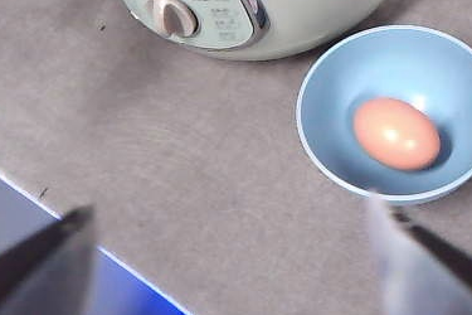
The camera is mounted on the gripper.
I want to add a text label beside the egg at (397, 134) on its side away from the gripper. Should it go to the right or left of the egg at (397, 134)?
right
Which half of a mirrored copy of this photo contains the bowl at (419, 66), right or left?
left
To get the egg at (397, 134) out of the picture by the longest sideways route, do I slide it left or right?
left
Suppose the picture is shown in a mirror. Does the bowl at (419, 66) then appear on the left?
yes
